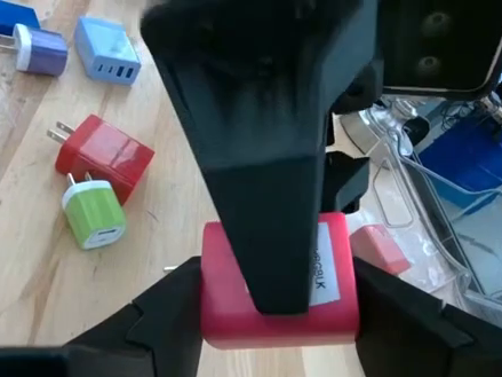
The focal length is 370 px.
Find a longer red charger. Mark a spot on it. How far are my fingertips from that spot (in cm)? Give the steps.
Where the fingertips would meet: at (274, 270), depth ≈ 10.9 cm
Longer red charger: at (104, 154), depth ≈ 25.9 cm
Forward = object depth - fingertip depth = 25.9 - 10.9 = 15.0 cm
Right of the fingertips ≈ -10.5 cm
Down from the fingertips ≈ -5.6 cm
Distance = sqrt(forward^2 + right^2 + down^2) = sqrt(15.0^2 + (-10.5)^2 + (-5.6)^2) = 19.1 cm
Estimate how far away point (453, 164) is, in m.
2.92
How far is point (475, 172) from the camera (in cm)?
280.0
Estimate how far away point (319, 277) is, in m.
0.09
